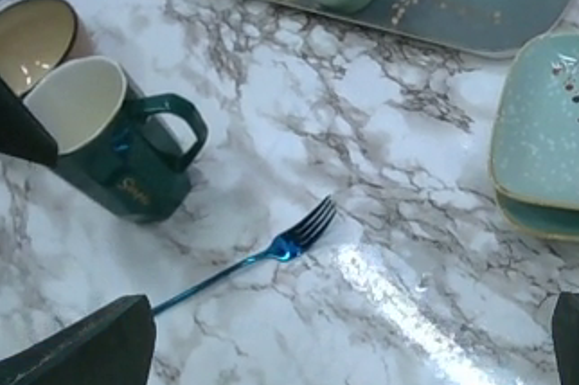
(1) Suppose someone pokes the dark mug so it slides left in the picture; does it go toward the centre or away from the centre of the frame?
Solution: away from the centre
(2) Suppose a robot must pull the dark mug, not push it, so it lines up with the image centre. Which side of the dark mug should the gripper hold, right or left?
Solution: right
